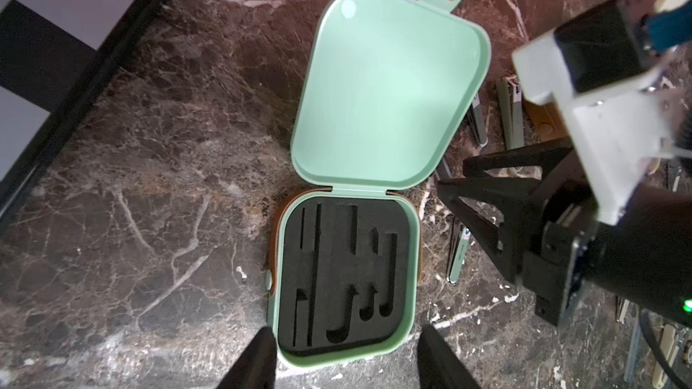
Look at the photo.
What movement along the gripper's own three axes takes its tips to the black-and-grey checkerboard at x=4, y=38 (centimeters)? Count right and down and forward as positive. [-13.9, -8.2, +6.7]
